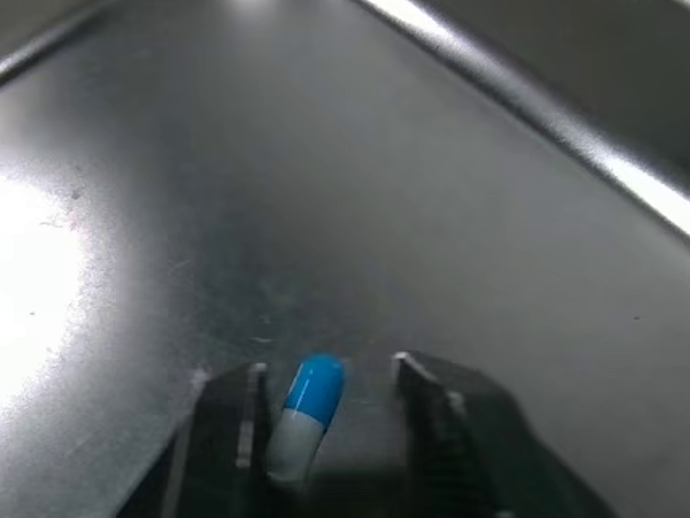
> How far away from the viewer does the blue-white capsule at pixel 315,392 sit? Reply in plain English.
The camera is 10.0 centimeters from the blue-white capsule at pixel 315,392.
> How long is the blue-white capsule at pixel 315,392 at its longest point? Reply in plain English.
around 2.3 centimeters
